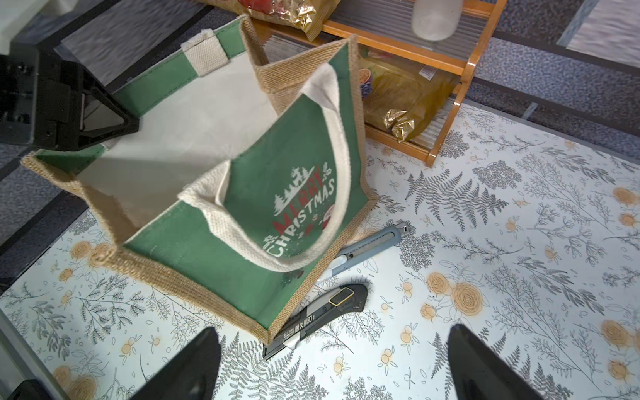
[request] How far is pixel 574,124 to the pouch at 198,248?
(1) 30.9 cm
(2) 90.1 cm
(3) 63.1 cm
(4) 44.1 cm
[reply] (3) 63.1 cm
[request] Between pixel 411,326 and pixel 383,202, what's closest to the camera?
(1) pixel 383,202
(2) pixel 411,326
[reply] (2) pixel 411,326
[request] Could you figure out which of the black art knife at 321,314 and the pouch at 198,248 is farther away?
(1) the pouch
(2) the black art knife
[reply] (2) the black art knife
